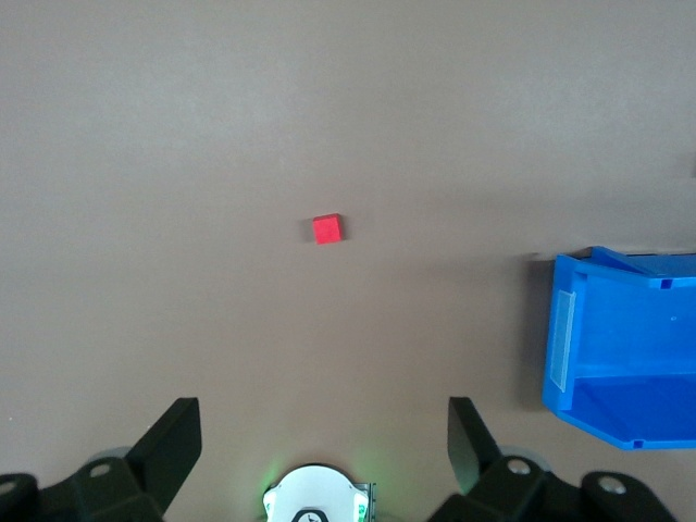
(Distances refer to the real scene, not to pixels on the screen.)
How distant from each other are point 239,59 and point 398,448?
65.5cm

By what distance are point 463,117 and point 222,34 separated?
342 millimetres

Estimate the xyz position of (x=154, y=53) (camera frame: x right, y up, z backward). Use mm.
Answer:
(-264, 285, -561)

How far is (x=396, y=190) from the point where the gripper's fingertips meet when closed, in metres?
0.478

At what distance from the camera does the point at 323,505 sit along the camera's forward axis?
70.9cm

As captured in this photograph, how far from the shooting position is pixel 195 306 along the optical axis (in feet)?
2.160

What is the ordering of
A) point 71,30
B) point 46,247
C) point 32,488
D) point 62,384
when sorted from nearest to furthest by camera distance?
point 32,488 < point 71,30 < point 46,247 < point 62,384

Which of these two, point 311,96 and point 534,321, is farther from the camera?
point 534,321

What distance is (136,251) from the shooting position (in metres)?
0.636

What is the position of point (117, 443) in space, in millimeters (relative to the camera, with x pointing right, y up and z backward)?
(-408, -310, -731)

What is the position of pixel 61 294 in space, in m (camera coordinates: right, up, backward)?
(-0.456, -0.045, -0.657)

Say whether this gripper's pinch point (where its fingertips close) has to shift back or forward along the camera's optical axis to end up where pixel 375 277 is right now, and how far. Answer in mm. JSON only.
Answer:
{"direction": "forward", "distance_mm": 476}

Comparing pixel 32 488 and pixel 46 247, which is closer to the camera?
pixel 32 488

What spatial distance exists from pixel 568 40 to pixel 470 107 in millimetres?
148

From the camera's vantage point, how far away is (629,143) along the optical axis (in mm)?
581

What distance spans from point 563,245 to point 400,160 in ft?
0.896

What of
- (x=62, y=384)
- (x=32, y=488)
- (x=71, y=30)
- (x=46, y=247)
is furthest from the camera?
(x=62, y=384)

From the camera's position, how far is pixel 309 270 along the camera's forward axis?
639 mm

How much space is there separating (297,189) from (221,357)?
0.981 feet

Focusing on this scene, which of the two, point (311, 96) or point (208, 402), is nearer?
point (311, 96)

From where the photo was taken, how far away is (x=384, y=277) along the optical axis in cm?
64.0

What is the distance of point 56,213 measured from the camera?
2.043 feet

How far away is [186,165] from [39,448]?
0.576 m

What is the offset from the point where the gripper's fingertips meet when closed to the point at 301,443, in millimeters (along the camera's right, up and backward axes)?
(-75, -243, -558)

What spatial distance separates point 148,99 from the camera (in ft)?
1.895

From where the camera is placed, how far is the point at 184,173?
23.77 inches

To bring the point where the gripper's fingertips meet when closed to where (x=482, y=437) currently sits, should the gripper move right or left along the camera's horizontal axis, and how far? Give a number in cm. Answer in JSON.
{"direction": "right", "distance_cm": 4.8}
